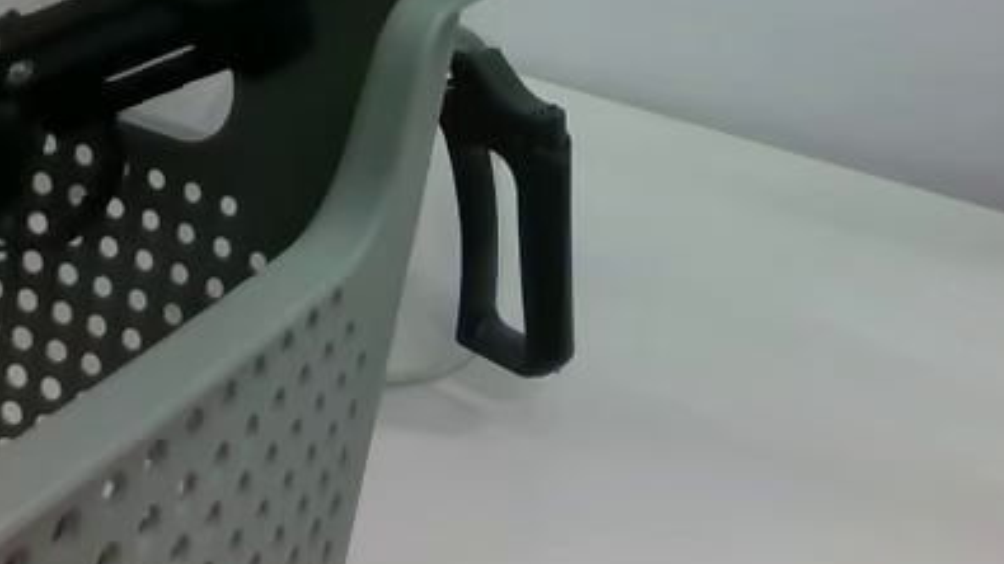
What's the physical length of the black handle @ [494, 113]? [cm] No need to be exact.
around 10 cm
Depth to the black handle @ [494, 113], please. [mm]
About 494 mm.
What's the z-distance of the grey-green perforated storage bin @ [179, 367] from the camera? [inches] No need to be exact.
Roughly 8 in.
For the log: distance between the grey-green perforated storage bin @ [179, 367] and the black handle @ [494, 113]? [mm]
It comes to 303 mm.
